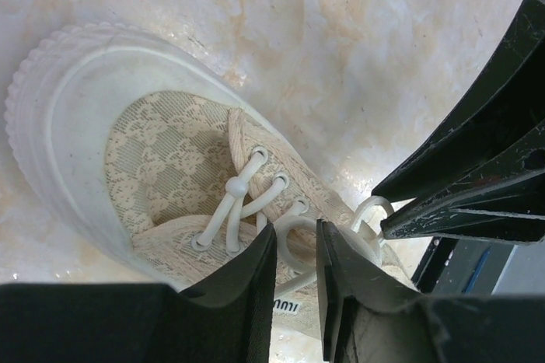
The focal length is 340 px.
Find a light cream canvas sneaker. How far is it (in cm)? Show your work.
Pixel: (160, 167)
Opposite edges: (141, 270), (258, 113)
Span in the image = √((258 − 141)² + (270 − 113)²) = 196 px
Actual span ≈ 8.6 cm
Distance from the camera = focal length × actual span ÷ span in the image = 340 × 8.6 ÷ 196 = 14.9 cm
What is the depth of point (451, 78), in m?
0.300
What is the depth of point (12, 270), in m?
0.153
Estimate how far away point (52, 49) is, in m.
0.114
